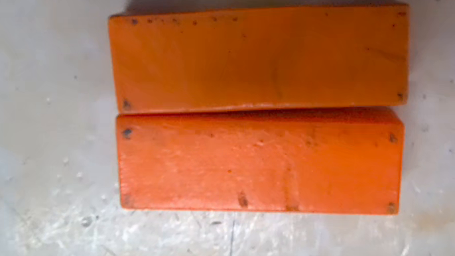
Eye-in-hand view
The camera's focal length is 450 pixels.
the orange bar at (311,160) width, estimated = 3 cm
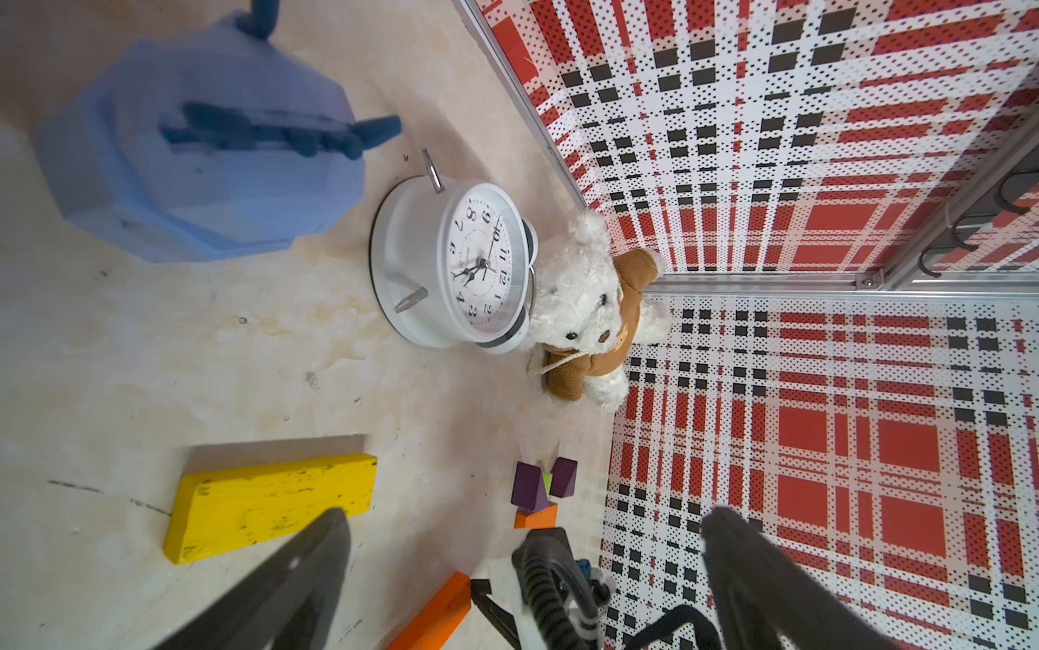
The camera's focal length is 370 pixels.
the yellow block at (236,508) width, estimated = 3 cm
